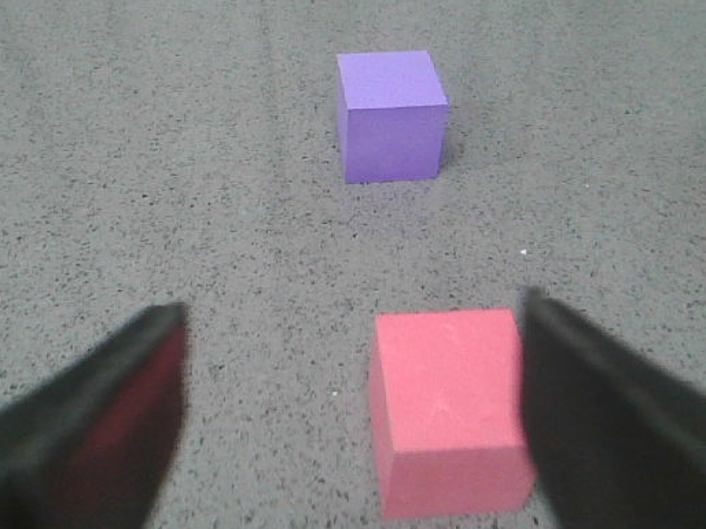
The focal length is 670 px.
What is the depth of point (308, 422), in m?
0.315
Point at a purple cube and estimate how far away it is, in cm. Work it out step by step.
Pixel: (393, 109)
Edges: (390, 53), (396, 179)
Span in pixels = √((396 − 390)² + (179 − 53)²) = 126 px
Physical span ≈ 8.1 cm
Distance from the camera = focal length × physical span ÷ span in pixels = 670 × 8.1 ÷ 126 = 43.1 cm
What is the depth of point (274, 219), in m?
0.409
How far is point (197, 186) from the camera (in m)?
0.429
